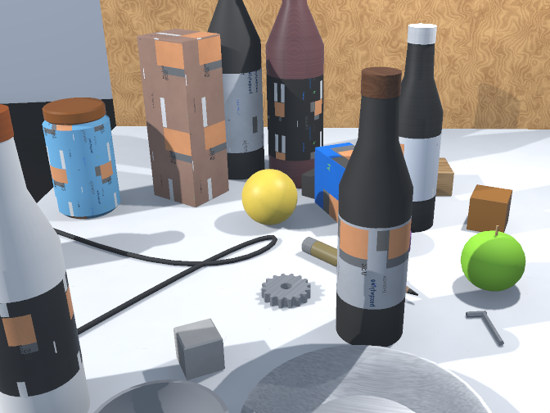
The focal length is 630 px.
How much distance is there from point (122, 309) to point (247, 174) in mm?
342

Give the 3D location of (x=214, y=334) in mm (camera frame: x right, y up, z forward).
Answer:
(-48, -103, 505)

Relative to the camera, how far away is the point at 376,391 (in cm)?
47.6

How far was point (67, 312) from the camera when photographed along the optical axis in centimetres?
43.6

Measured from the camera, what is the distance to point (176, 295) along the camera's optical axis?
2.029ft

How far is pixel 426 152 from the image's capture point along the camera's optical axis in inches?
27.05

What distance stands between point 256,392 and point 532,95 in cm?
84.9

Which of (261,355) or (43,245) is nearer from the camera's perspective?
(43,245)

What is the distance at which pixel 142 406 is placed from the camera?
1.471 ft

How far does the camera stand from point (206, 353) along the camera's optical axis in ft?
1.640

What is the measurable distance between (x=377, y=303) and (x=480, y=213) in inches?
10.38

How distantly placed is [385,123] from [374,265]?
114mm

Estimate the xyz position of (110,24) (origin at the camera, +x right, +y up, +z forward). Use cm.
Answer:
(-28.3, 31.2, 109.3)

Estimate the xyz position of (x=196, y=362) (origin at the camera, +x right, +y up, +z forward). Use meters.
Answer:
(-0.062, -0.123, 0.499)

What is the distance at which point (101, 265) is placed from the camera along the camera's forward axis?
2.215ft

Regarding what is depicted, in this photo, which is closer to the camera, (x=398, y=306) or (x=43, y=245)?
(x=43, y=245)

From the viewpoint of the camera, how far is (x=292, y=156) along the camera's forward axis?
2.745 feet

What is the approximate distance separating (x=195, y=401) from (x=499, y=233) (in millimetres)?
332

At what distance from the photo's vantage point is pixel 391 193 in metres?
0.476

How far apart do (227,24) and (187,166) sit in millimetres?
193
